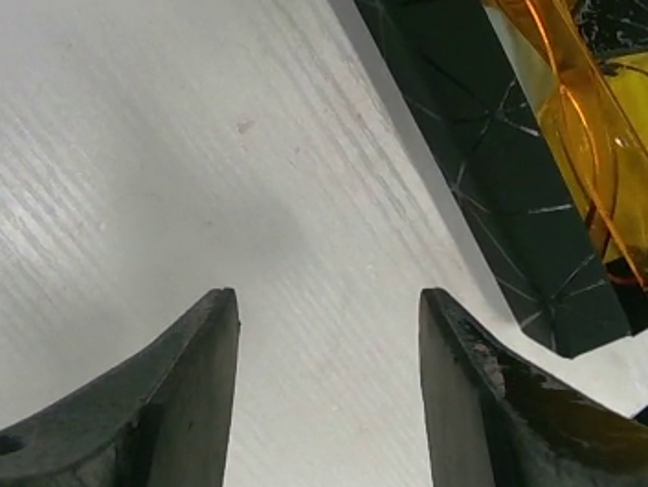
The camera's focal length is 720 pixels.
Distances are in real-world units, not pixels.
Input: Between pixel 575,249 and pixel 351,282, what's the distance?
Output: 60 mm
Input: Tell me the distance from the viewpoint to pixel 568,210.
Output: 175 mm
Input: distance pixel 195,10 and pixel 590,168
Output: 106 mm
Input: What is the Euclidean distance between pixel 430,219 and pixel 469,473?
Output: 115 mm
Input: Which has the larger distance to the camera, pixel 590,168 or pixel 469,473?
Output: pixel 590,168
